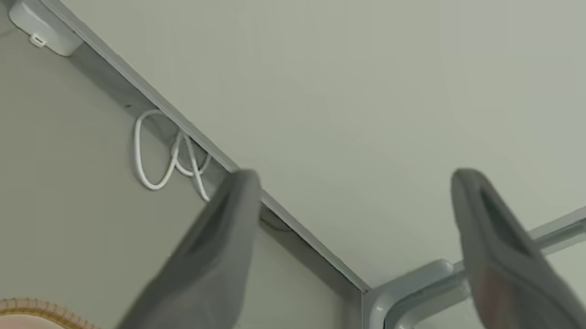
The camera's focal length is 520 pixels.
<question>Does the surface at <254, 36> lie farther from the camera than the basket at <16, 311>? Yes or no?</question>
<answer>Yes.</answer>
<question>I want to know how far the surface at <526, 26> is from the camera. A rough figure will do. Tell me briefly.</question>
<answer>Roughly 631 mm.</answer>
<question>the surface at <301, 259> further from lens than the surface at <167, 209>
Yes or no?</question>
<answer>Yes.</answer>
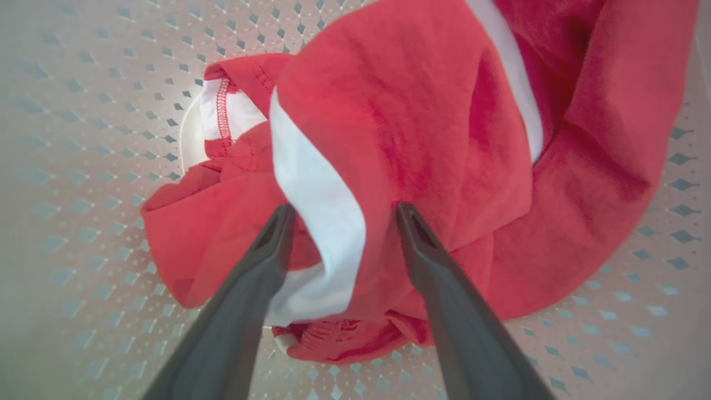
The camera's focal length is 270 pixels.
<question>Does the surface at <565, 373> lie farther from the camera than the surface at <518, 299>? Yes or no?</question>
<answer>No.</answer>
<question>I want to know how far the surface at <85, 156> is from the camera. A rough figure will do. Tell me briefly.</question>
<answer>Roughly 113 mm.</answer>
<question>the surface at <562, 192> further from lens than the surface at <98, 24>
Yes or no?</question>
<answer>Yes.</answer>
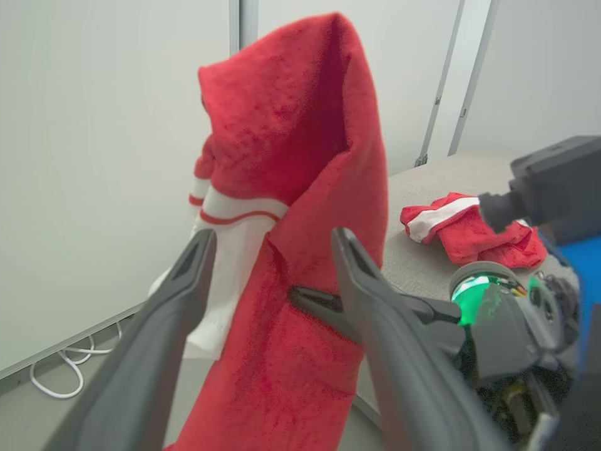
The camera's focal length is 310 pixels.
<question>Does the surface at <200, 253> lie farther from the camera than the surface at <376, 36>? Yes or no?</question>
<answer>No.</answer>
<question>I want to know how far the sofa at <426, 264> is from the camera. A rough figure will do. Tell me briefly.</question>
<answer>Roughly 471 mm.</answer>
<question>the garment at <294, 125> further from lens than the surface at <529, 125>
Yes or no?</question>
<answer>No.</answer>
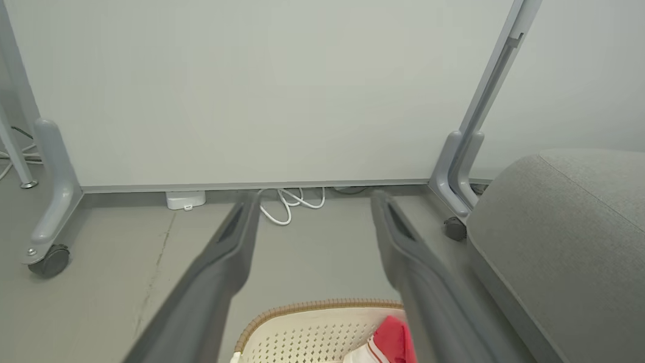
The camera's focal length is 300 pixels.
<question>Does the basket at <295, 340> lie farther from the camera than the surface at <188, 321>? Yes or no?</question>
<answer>Yes.</answer>
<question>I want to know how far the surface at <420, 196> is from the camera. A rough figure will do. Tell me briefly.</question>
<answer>Roughly 956 mm.</answer>
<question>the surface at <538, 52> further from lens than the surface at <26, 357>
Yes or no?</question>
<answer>Yes.</answer>
